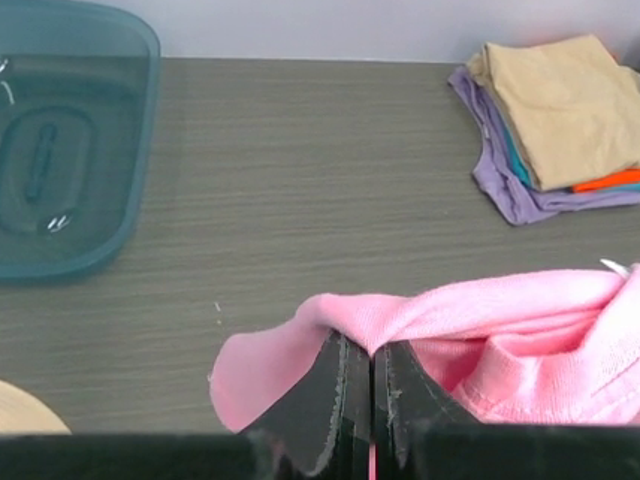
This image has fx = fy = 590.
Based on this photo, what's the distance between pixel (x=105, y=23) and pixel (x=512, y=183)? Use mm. 525 millimetres
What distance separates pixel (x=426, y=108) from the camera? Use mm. 802 millimetres
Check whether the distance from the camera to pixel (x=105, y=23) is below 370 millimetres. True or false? False
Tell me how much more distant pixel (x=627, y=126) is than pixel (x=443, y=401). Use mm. 650 millimetres
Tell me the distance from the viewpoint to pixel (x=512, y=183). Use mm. 723 millimetres
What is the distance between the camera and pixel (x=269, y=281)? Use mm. 640 millimetres
